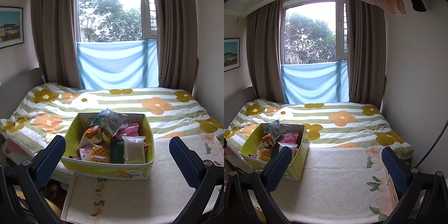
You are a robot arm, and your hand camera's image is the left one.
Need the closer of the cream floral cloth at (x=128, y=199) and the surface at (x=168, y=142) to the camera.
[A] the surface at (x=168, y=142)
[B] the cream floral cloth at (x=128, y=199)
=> [B] the cream floral cloth at (x=128, y=199)
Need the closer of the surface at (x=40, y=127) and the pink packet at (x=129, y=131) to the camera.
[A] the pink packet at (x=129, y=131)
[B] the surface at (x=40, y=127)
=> [A] the pink packet at (x=129, y=131)
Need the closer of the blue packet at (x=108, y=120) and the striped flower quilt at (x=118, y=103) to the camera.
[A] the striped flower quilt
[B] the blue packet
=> [B] the blue packet
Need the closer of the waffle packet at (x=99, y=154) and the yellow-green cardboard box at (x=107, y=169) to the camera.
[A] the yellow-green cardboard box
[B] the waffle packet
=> [A] the yellow-green cardboard box
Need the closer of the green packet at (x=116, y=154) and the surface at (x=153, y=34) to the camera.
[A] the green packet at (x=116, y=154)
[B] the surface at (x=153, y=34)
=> [A] the green packet at (x=116, y=154)
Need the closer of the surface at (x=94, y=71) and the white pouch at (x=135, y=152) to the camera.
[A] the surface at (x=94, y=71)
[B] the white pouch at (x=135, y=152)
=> [B] the white pouch at (x=135, y=152)
